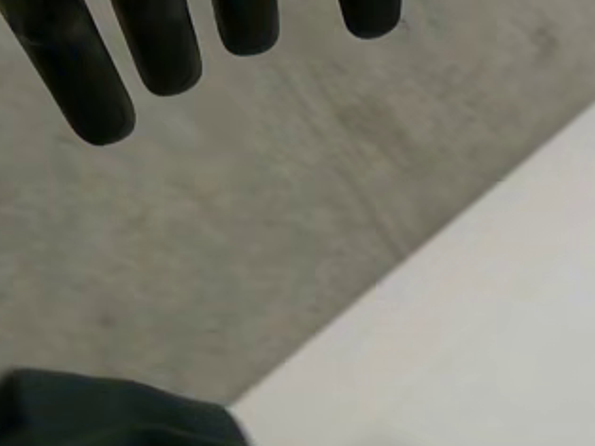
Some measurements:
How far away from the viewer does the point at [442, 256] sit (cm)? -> That's 53.6 cm.
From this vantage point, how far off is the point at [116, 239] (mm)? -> The camera is 508 mm from the point at [116, 239].
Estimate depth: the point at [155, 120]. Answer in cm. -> It's about 51.6 cm away.
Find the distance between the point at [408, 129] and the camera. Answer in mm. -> About 581 mm from the camera.
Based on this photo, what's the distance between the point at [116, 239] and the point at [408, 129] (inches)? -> I'd say 9.3 in.
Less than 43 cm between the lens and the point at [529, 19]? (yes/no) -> No
